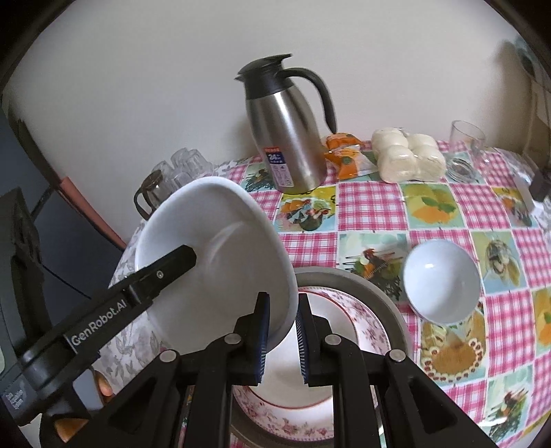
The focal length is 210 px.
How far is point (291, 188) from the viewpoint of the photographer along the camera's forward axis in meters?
0.43

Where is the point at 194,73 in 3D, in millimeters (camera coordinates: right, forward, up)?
(-231, 406, 463)

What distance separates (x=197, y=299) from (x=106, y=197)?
49.43 inches

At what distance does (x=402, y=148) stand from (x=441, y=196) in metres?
0.12

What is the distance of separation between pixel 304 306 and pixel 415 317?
223 mm

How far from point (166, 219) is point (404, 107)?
0.57m

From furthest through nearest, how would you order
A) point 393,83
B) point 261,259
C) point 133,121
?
point 133,121 > point 393,83 > point 261,259

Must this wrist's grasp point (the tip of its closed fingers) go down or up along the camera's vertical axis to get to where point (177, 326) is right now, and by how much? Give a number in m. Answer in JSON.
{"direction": "down", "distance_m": 0.024}

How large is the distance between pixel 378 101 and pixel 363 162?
7.94 inches

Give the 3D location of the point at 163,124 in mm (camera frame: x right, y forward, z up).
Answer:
(-386, 549, 395)

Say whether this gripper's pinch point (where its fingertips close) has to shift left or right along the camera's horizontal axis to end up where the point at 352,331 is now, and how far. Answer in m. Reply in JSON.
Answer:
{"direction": "right", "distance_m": 0.064}

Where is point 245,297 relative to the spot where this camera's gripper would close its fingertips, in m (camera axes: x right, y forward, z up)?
(-0.028, 0.029, -0.005)

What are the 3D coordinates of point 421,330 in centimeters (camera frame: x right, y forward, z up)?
(18.8, 21.6, -11.5)

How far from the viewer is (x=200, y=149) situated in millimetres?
618

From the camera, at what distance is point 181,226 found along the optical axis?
0.14 meters

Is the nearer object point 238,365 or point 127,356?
point 238,365

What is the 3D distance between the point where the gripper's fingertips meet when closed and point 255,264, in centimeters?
4.0

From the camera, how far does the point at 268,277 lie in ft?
0.49

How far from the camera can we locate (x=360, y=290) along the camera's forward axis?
0.23 metres

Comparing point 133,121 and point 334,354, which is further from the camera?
point 133,121

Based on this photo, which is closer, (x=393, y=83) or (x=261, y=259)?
(x=261, y=259)

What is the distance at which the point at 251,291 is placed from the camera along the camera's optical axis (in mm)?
157

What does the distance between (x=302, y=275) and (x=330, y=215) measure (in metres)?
0.16

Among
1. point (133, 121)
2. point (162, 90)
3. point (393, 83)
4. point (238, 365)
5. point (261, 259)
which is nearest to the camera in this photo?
point (238, 365)

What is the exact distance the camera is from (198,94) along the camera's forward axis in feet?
1.51

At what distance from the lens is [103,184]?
32.65 inches

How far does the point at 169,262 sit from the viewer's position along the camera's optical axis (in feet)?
0.42
